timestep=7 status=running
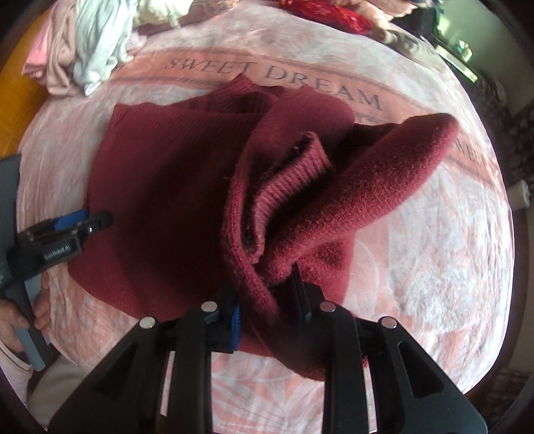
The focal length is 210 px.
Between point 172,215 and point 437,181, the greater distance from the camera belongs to point 437,181.
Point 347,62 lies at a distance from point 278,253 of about 44cm.
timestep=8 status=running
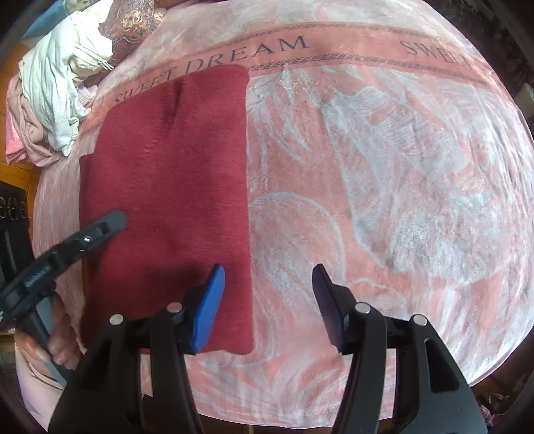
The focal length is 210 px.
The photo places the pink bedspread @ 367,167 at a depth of 19cm.
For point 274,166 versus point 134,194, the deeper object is point 274,166.
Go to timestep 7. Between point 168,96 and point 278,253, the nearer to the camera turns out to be point 278,253.
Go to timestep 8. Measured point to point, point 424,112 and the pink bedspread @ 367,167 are 13cm apart.
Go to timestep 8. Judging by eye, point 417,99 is 18cm from the camera.
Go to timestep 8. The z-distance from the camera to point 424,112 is 18cm.
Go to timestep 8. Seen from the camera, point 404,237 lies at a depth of 17cm.
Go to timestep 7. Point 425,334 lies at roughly 20cm from the camera.
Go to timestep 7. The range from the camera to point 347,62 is 32cm.
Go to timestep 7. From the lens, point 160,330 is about 6cm away.
